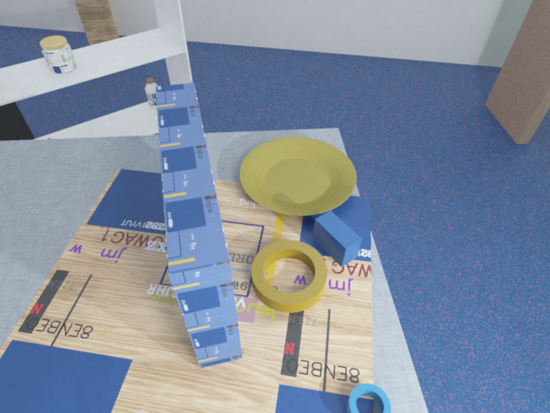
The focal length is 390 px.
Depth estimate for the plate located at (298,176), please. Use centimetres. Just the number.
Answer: 73
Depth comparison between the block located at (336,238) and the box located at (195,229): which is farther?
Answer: block
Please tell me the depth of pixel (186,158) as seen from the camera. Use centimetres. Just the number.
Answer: 44
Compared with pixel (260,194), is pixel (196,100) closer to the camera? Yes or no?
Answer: yes
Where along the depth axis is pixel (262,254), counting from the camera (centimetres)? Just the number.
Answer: 59
